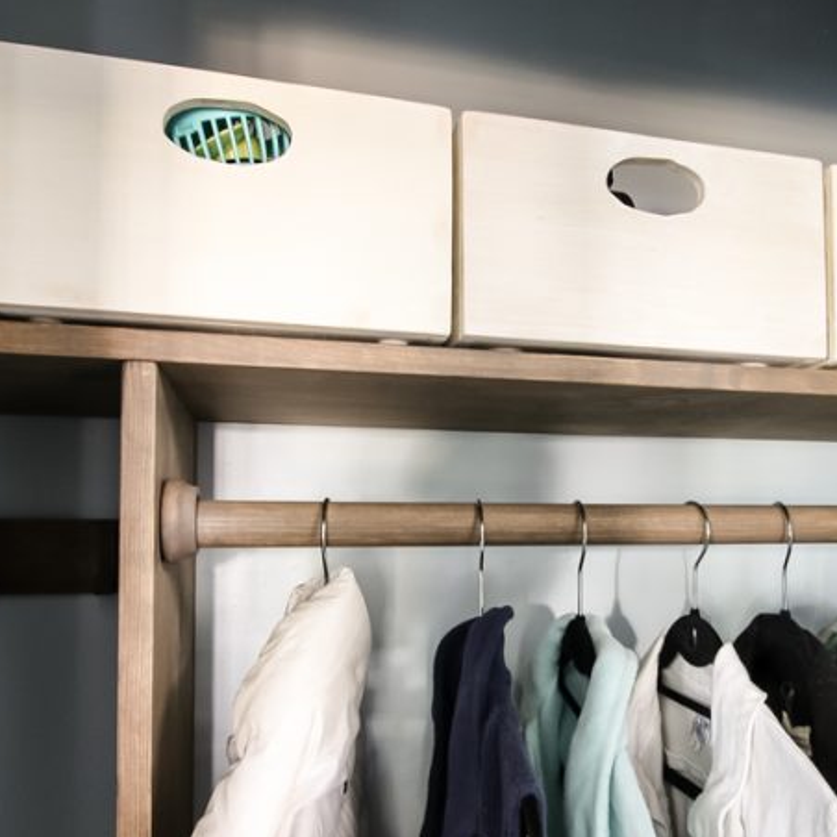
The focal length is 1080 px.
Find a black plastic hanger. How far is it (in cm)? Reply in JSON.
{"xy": [576, 626], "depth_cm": 96.6}
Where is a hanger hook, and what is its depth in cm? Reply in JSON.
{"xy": [480, 560], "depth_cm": 97.0}
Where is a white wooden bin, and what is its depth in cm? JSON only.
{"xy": [195, 213], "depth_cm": 77.3}
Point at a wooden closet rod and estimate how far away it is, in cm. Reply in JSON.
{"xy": [608, 524], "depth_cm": 94.5}
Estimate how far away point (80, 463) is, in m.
1.047
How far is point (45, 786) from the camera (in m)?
1.032
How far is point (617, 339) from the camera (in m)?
0.866
